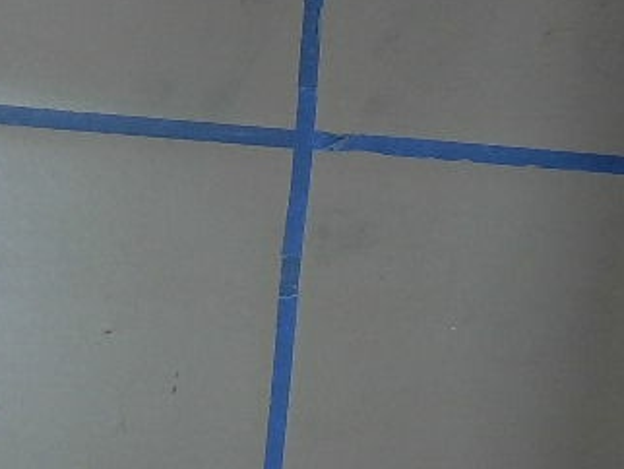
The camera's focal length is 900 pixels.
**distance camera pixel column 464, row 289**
48.9 centimeters

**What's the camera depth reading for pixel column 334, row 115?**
46.7 centimeters

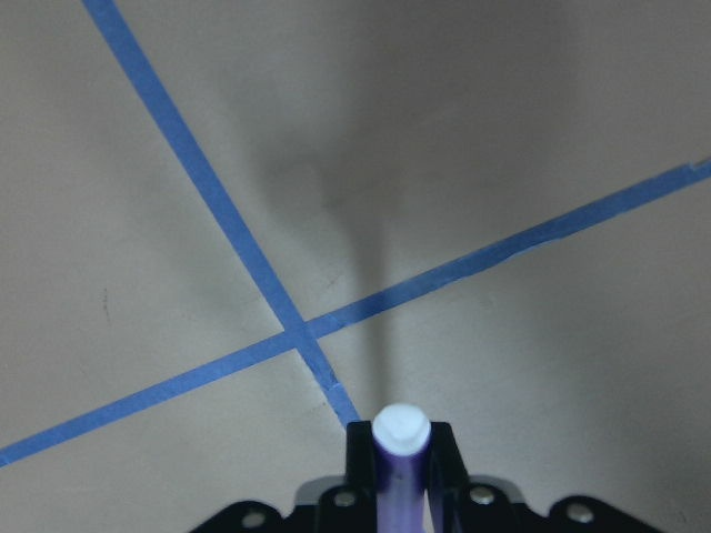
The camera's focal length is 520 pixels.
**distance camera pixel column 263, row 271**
22.4 centimeters

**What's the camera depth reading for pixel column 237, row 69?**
19.1 centimeters

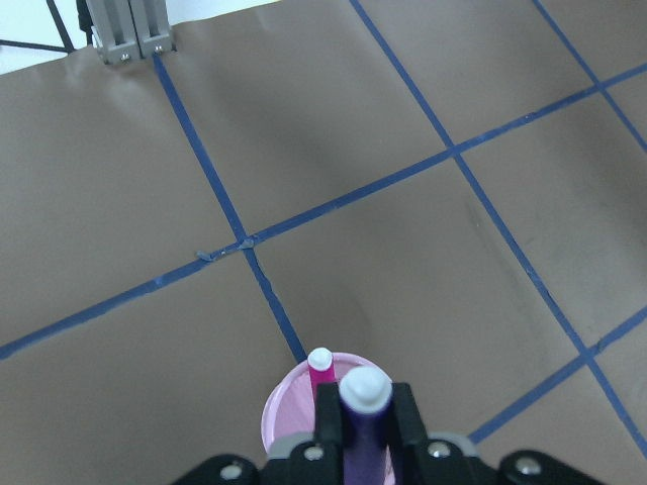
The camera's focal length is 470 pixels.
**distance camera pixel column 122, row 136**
42.9 centimeters

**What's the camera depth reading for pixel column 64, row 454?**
33.8 centimeters

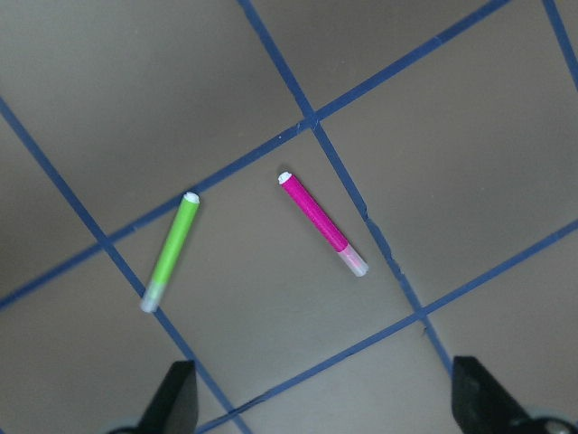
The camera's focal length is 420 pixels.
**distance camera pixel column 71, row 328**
44.3 centimeters

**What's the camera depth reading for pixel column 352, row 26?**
37.8 centimeters

